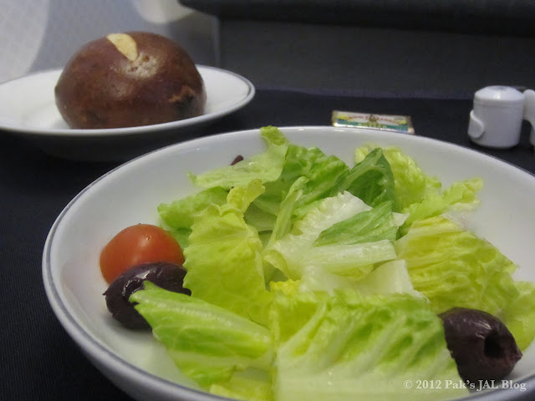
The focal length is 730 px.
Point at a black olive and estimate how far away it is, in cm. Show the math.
Position in the image: (135, 283)
Edge pixels: (109, 310), (180, 265)
Span in the image = sqrt((180 - 109)^2 + (310 - 265)^2) = 84 px
Actual span ≈ 2.2 cm
Depth = focal length * actual span / span in the image = 730 * 2.2 / 84 = 19.1 cm
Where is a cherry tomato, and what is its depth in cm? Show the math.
Position in the image: (138, 250)
Edge pixels: (100, 260), (175, 240)
Span in the image = sqrt((175 - 100)^2 + (260 - 240)^2) = 78 px
Actual span ≈ 2.3 cm
Depth = focal length * actual span / span in the image = 730 * 2.3 / 78 = 21.5 cm
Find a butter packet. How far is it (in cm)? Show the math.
Position in the image: (373, 121)
Edge pixels: (332, 117), (412, 126)
Span in the image = sqrt((412 - 332)^2 + (126 - 117)^2) = 81 px
Actual span ≈ 4.1 cm
Depth = focal length * actual span / span in the image = 730 * 4.1 / 81 = 37.0 cm
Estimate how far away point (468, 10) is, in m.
0.434
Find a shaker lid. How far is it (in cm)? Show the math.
Position in the image: (498, 96)
Edge pixels: (474, 96), (523, 96)
Span in the image = 523 - 474 = 49 px
Actual span ≈ 2.4 cm
Depth = focal length * actual span / span in the image = 730 * 2.4 / 49 = 35.8 cm
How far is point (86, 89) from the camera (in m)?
0.317
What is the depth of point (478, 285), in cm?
19.8
